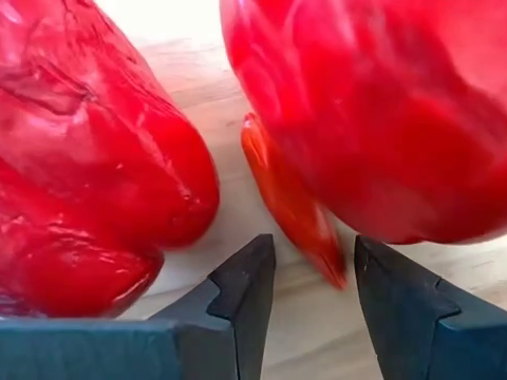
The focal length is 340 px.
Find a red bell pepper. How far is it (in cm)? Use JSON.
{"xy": [57, 98], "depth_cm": 5.9}
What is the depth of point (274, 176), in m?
0.10
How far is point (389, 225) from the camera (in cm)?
6.9
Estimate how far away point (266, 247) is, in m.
0.09
